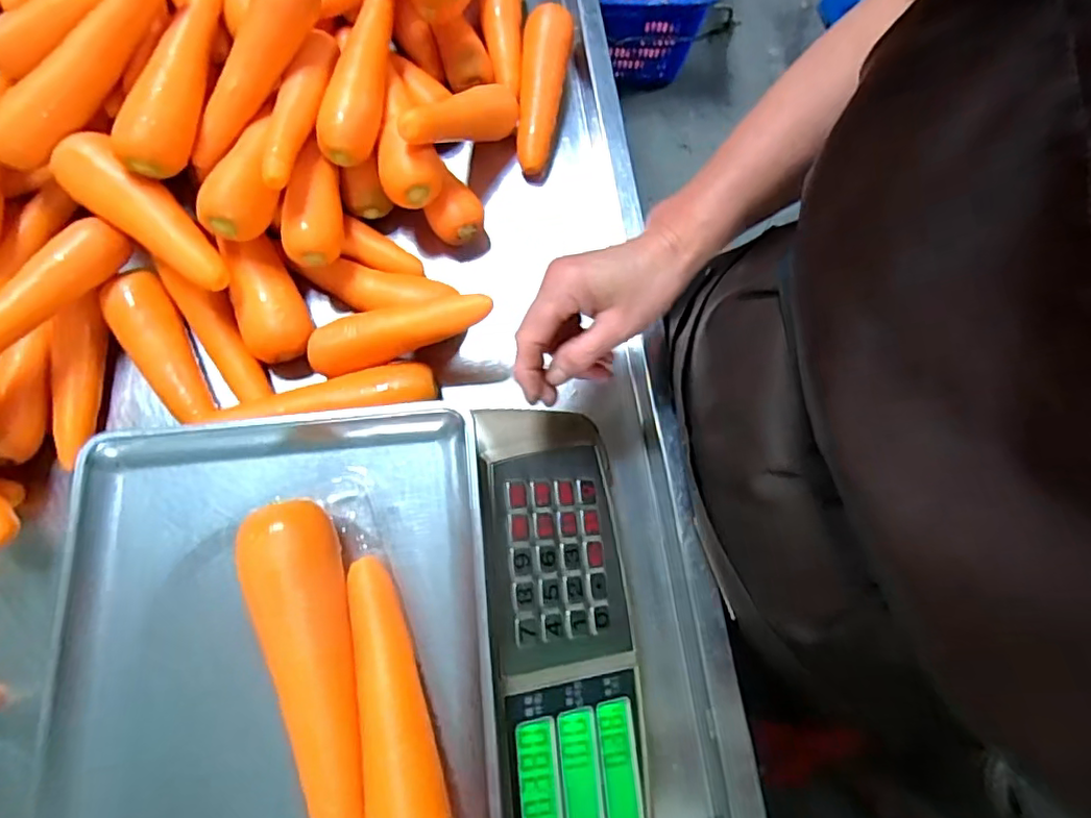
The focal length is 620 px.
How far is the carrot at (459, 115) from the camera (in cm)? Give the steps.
Opposite edges: (399, 123), (518, 109)
True size ≈ 10.3 cm
Size in the image = sqrt((518 - 399)^2 + (123 - 109)^2) = 120 px
Depth = focal length * true size / size in the image = 620 * 10.3 / 120 = 53.2 cm
